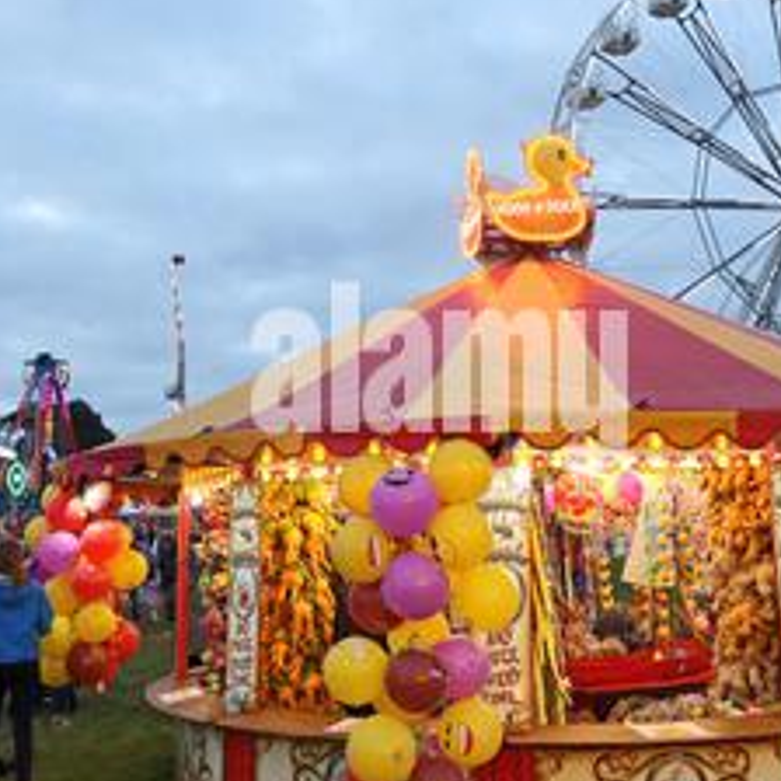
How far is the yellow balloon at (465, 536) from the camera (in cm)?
438.3
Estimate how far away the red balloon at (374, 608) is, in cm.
441.4
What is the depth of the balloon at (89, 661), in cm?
693.0
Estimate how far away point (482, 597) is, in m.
4.465
